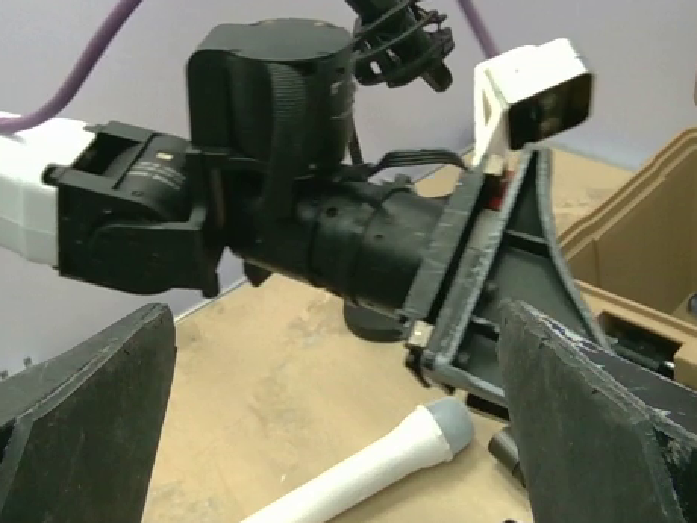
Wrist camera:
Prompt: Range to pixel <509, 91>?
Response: Its depth is about 288 millimeters.

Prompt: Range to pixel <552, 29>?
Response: Its depth is about 845 millimeters.

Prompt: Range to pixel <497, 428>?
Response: Its depth is about 563 millimeters.

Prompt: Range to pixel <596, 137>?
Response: Its depth is about 872 millimeters.

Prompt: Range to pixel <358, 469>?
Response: Its depth is about 523 millimeters.

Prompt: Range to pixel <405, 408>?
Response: Its depth is about 607 millimeters.

